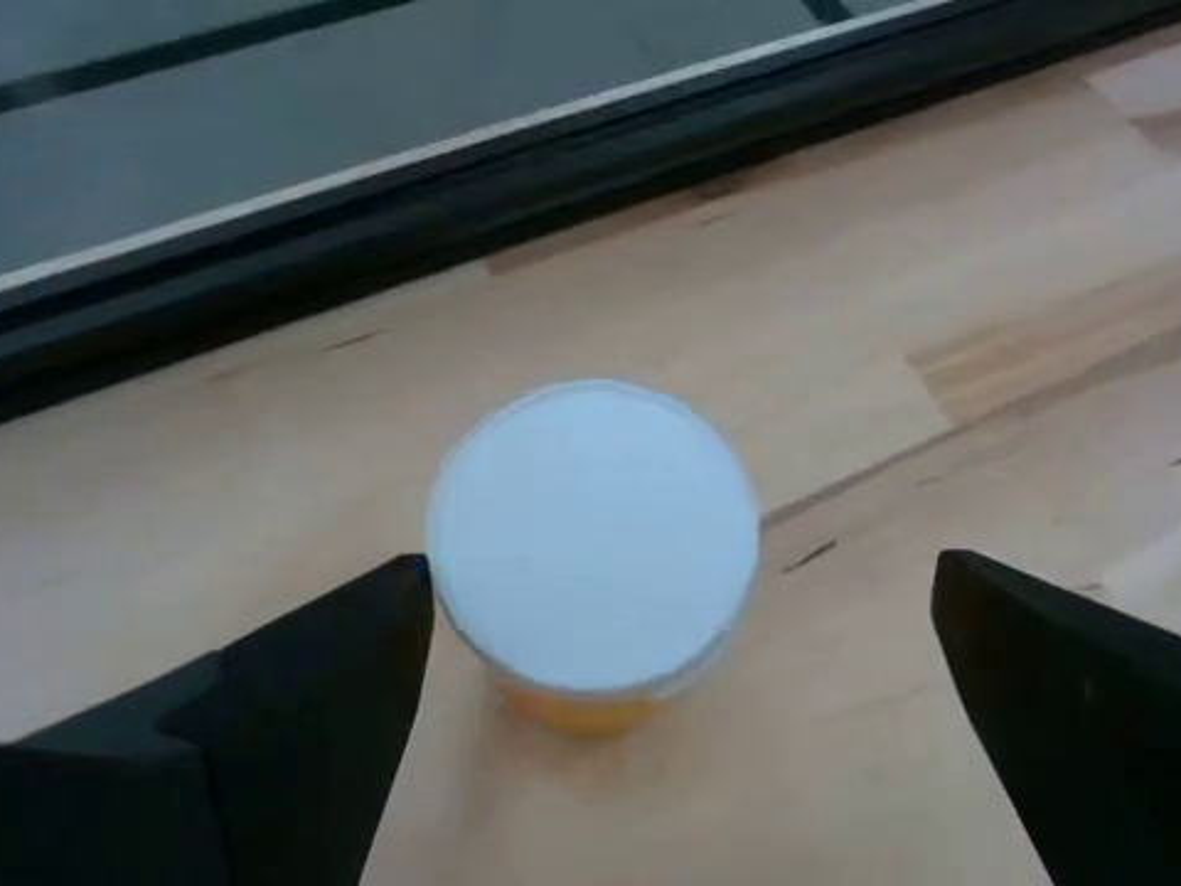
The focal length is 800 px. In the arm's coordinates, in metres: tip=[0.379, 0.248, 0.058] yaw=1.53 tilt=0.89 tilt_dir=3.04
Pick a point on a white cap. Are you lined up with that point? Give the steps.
White cap: pixel (594, 554)
Where the gripper would land, going straight down: (692, 589)
Offset right in the image ≈ -0.013 m
Offset up in the image ≈ 0.002 m
Image right, in the arm's axes = (cos(yaw), sin(yaw)) = (cos(1.53), sin(1.53)) = (0.041, 0.999)
Image up, in the arm's axes = (-sin(yaw), cos(yaw)) = (-0.999, 0.041)
Move = offset right × image right + offset up × image up = -0.013 × (0.041, 0.999) + 0.002 × (-0.999, 0.041) = (-0.003, -0.013) m
Goal = tip + move = (0.379, 0.248) + (-0.003, -0.013) = (0.376, 0.235) m
Distance to move = √((-0.003)² + (-0.013)²) = 0.013 m
Lined up (within 0.02 m)? 0.013 < 0.02, so yes
